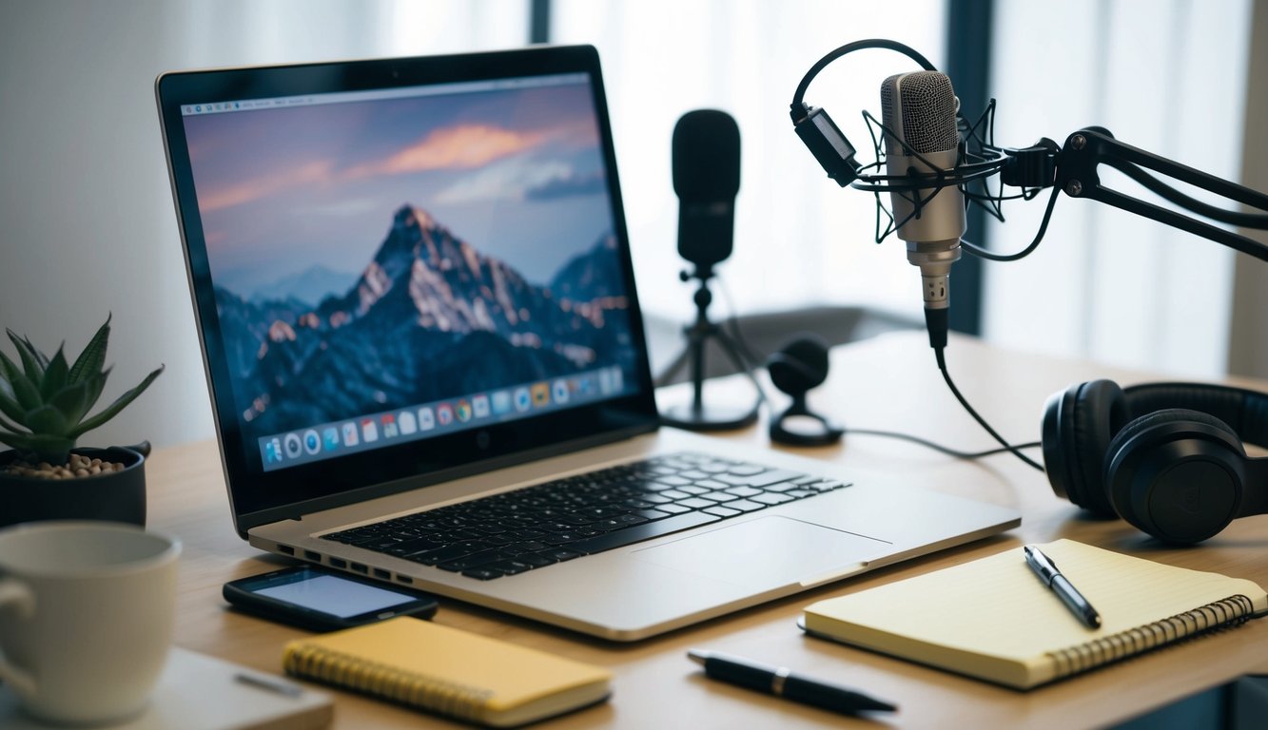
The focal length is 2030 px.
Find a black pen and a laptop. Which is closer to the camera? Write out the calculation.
Black pen: pixel (784, 682), depth ≈ 91.6 cm
Laptop: pixel (479, 352), depth ≈ 125.3 cm
Comparison: 91.6 < 125.3
Closer: black pen
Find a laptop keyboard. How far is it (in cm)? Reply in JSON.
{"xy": [585, 515], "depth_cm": 112.1}
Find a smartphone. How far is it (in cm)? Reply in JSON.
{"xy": [323, 599], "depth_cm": 100.1}
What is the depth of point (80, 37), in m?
1.63
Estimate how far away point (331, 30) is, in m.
1.86
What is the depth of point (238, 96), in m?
1.14
